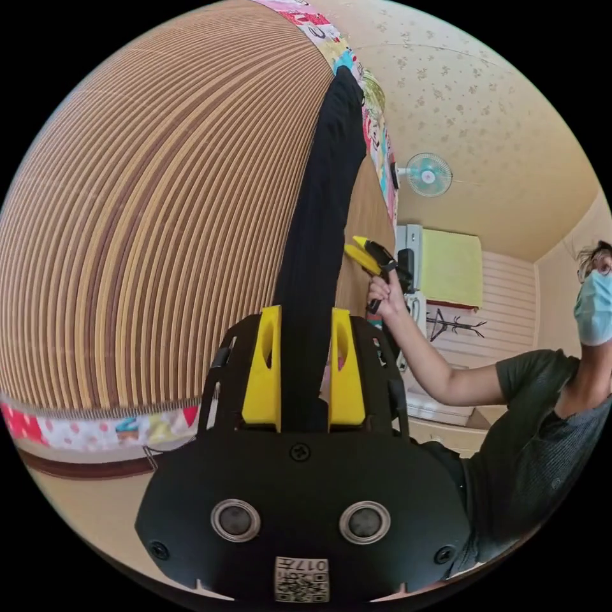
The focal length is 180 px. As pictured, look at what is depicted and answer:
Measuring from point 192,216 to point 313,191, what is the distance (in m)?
0.197

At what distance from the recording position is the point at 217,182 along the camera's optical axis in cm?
11.9

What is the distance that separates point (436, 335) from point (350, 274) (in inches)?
88.04

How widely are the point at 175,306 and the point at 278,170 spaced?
0.631 feet

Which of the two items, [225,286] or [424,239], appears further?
[424,239]

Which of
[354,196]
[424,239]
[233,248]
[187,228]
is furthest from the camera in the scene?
[424,239]

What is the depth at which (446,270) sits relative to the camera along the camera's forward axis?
5.732 feet

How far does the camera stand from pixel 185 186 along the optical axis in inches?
3.84

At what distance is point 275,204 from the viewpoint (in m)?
0.185

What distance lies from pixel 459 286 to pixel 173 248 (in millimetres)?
2470

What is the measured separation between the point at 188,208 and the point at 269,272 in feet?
0.356

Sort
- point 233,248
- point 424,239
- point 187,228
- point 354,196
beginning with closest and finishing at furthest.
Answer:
1. point 187,228
2. point 233,248
3. point 354,196
4. point 424,239

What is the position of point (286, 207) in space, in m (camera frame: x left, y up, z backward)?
(0.029, 0.133, -0.204)

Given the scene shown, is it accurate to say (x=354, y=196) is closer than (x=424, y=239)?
Yes

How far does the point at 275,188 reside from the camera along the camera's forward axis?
180mm

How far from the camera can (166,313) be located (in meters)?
0.107

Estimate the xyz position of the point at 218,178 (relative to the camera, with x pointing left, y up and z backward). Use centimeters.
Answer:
(7.9, 11.7, -11.9)

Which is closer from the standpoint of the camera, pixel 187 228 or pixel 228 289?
pixel 187 228

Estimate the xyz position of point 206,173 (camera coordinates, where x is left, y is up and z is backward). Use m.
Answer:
(0.086, 0.116, -0.108)

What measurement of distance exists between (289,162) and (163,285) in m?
0.216

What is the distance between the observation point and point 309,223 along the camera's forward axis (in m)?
0.243

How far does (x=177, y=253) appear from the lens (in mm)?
107

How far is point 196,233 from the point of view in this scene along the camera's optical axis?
116mm
